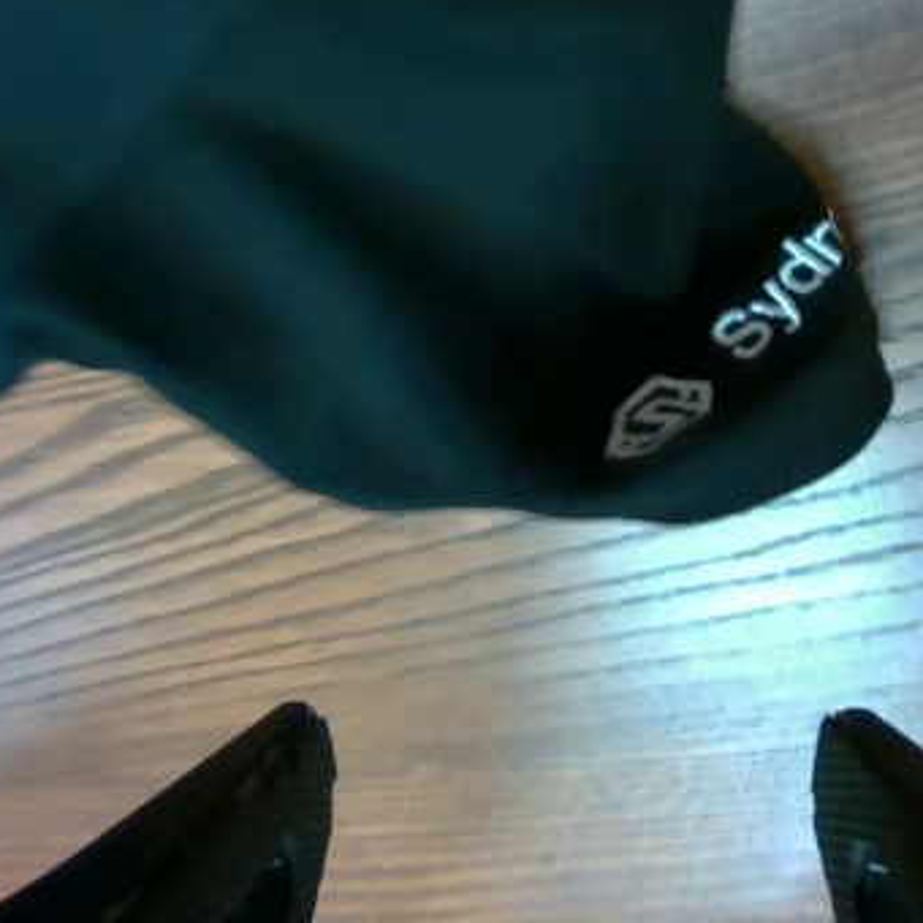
The off-center distance of the black fabric at (x=351, y=185) from the gripper centerline is 0.040 m left.
To be aimed dead at the black fabric at (x=351, y=185), I should move in my camera view up.
Getting the TCP in line with the white logo at (x=666, y=405) takes 0.016 m right and 0.014 m up.
